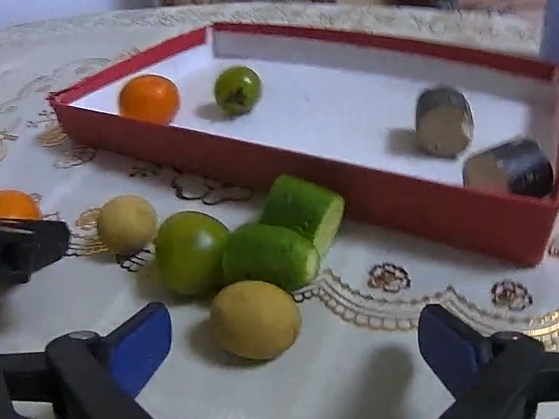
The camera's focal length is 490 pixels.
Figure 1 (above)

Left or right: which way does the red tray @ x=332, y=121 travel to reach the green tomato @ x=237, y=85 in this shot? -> left
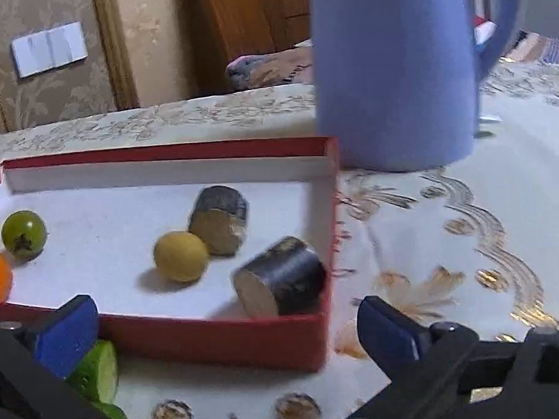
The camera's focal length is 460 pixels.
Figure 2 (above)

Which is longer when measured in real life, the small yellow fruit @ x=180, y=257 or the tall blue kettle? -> the tall blue kettle
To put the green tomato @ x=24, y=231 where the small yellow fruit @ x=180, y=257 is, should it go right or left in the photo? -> right
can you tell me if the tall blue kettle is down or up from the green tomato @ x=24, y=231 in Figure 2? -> up
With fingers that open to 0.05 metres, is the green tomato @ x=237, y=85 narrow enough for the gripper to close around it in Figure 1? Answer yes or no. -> yes
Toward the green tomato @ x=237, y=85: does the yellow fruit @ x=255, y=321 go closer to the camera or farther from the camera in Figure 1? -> farther
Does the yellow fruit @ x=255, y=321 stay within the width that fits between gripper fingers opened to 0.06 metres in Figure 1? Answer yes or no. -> yes
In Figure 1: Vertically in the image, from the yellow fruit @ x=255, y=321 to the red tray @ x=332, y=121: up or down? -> up
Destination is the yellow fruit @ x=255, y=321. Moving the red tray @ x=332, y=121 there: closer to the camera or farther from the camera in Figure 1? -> closer
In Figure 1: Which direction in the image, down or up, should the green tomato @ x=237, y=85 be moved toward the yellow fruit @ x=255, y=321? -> down
